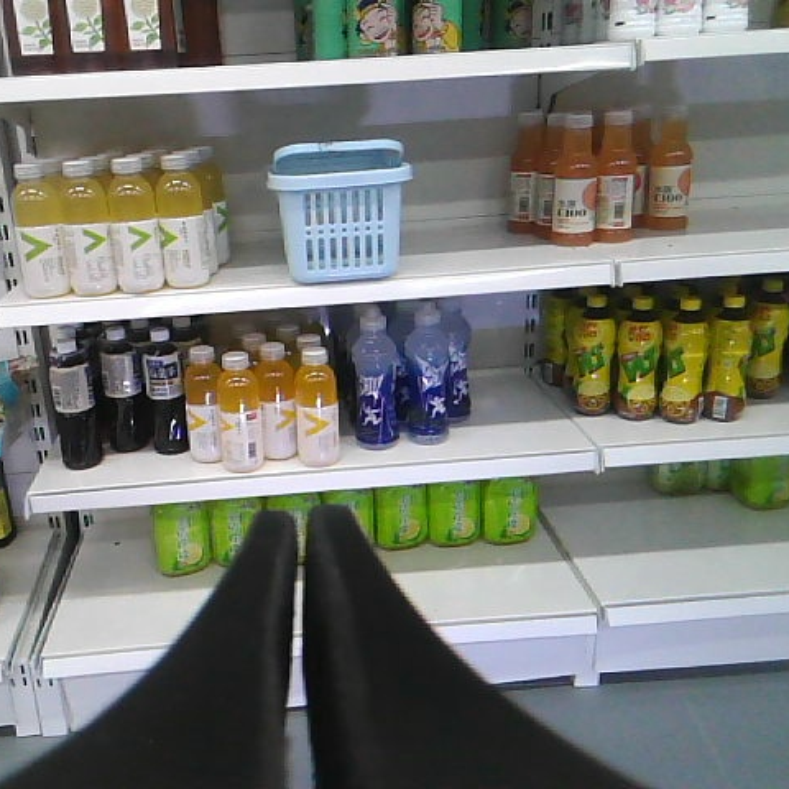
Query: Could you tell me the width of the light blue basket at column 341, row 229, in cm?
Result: 16.9 cm
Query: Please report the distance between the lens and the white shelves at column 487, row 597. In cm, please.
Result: 135.5 cm
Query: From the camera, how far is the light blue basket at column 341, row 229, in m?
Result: 1.118 m
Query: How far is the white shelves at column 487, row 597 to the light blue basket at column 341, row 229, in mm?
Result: 671 mm
